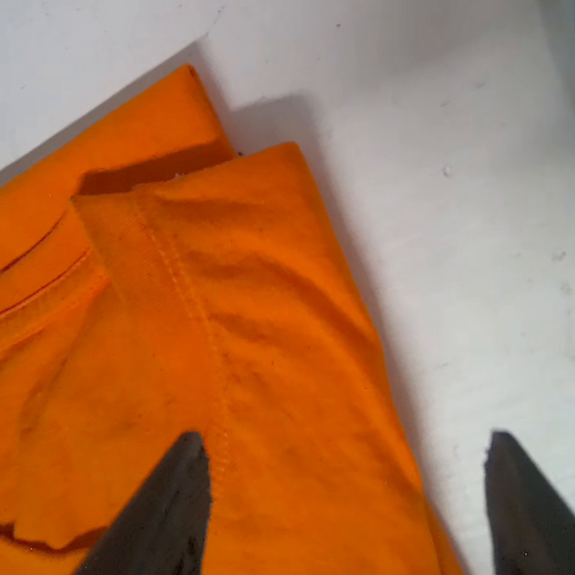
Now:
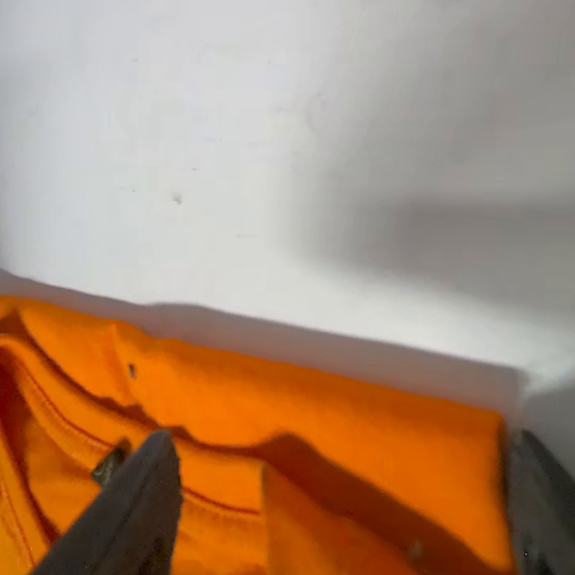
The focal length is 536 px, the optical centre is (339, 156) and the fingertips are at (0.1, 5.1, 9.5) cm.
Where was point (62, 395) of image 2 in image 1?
out of view
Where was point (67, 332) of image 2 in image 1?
out of view
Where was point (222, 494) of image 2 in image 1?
[54, 269]
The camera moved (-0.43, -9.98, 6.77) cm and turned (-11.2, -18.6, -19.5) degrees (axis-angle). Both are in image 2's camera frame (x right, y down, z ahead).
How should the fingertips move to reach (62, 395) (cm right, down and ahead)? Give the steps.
Match in image 1: out of view, so can't triangulate
Estimated depth ≈ 17.5 cm
Right of the camera ≈ -9.1 cm
Down from the camera ≈ 7.3 cm
Offset = (right, down, depth) - fingertips = (-9.1, 7.3, 17.5) - (0.1, 5.1, 9.5) = (-9.2, 2.2, 8.0) cm
Would closing now pinch that exact spot? no
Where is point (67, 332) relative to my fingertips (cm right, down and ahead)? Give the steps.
Match in image 1: out of view, so can't triangulate
Estimated depth ≈ 17.2 cm
Right of the camera ≈ -8.7 cm
Down from the camera ≈ 5.3 cm
Offset = (right, down, depth) - fingertips = (-8.7, 5.3, 17.2) - (0.1, 5.1, 9.5) = (-8.8, 0.2, 7.7) cm
Would closing now pinch that exact spot? no
